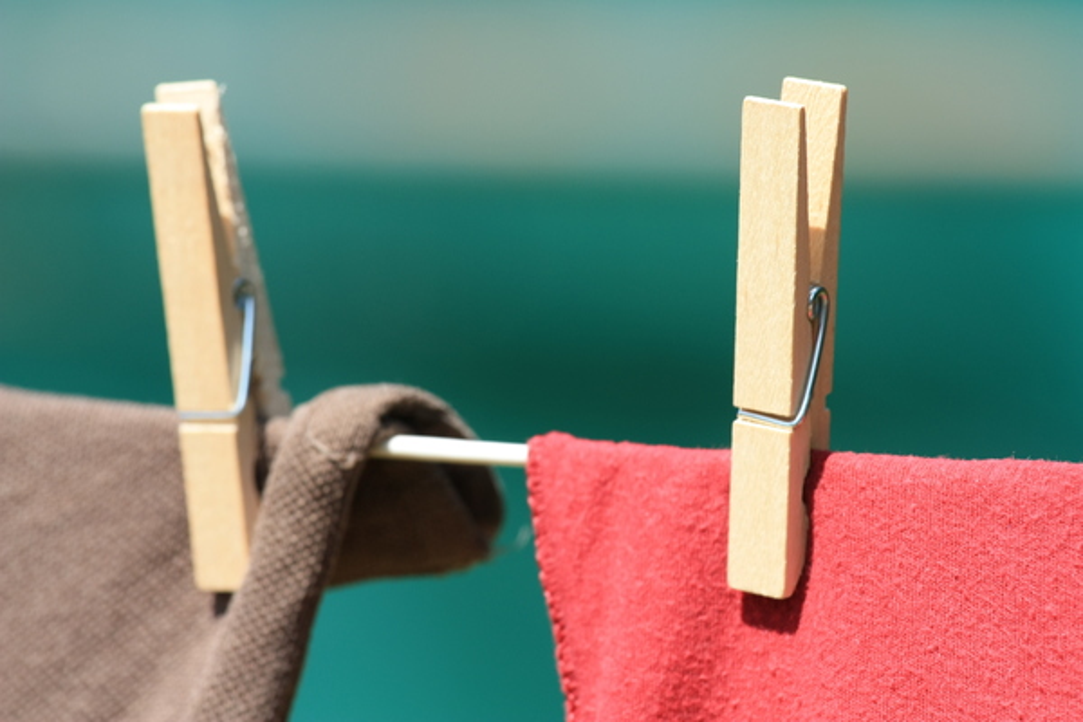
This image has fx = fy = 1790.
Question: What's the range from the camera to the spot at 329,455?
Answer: 11.4 inches

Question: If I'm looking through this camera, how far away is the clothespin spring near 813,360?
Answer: 9.7 inches

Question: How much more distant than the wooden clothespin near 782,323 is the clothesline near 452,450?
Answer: 1.9 inches

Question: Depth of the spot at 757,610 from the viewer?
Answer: 10.2 inches

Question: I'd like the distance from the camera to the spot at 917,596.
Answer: 9.7 inches

